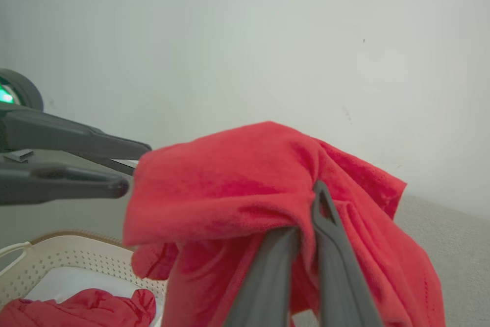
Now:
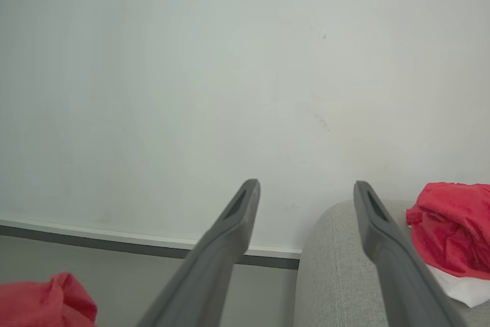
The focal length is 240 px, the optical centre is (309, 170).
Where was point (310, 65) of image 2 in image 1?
[349, 62]
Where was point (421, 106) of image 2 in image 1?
[437, 115]
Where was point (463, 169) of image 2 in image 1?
[464, 178]
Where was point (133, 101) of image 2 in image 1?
[196, 63]
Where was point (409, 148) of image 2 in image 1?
[419, 149]
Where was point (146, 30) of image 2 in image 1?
[220, 7]
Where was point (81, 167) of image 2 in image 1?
[142, 110]
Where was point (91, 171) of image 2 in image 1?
[150, 115]
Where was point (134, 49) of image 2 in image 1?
[207, 21]
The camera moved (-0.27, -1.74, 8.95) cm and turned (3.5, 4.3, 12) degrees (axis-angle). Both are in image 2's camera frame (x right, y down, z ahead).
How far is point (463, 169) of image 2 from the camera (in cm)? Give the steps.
Same point in image 1: (464, 178)
Lens distortion: small
Corrected for the turn = (464, 178) rotated by (-3.5, -4.3, -12) degrees = (440, 163)
Disparity in x = 440 − 463 = -23 px
Pixels from centre = 440 − 309 = 131 px
Depth = (focal length × move right − pixels from centre × move ahead) / disparity = (240 × (-0.27) − 131 × 8.95) / (-23) = (-64.8 − 1172.45) / (-23) = -1237.25 / (-23) = 53.8 cm
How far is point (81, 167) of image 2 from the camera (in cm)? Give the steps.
Same point in image 1: (142, 110)
Lens distortion: too large to triangulate
Depth ≈ 55.8 cm
